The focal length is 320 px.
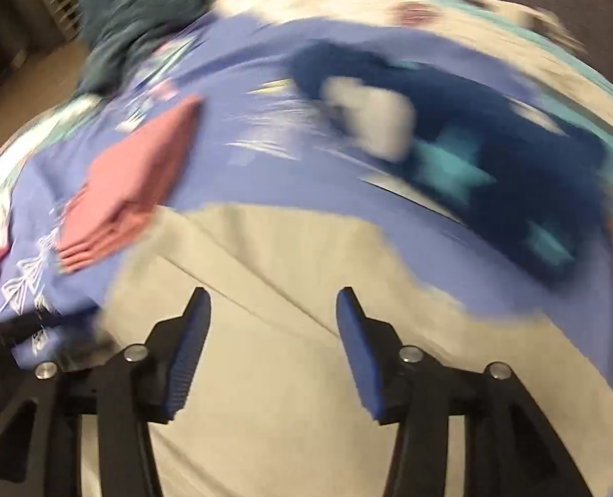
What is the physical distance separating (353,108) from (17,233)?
0.632 meters

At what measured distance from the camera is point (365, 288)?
21.1 centimetres

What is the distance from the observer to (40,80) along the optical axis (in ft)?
6.721

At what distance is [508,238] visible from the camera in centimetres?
19.5

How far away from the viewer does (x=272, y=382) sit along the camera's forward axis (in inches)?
7.51

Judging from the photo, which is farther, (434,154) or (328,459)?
(434,154)

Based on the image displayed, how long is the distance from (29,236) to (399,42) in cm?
75.1

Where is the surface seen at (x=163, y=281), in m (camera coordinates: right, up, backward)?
(-0.113, -0.029, -0.233)

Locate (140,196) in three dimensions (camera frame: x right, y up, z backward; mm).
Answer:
(-158, 47, -268)

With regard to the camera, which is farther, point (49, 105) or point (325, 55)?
point (49, 105)

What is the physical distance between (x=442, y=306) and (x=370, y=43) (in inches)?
17.68

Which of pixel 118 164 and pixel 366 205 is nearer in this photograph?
pixel 366 205

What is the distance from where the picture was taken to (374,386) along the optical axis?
0.078 meters

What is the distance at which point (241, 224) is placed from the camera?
24.3cm

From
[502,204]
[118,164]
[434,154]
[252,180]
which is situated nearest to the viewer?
[502,204]

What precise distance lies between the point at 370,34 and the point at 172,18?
47.8 cm

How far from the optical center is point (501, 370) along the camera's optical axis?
7.5 centimetres

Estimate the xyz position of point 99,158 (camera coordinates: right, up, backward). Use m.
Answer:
(-0.345, 0.144, -0.430)

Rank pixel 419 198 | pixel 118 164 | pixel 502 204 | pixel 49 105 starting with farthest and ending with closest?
pixel 49 105 → pixel 118 164 → pixel 419 198 → pixel 502 204

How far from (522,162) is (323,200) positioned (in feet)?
0.532

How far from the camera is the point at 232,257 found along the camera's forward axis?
0.767ft

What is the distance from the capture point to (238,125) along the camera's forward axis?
356 mm

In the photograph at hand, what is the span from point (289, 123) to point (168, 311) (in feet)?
0.778
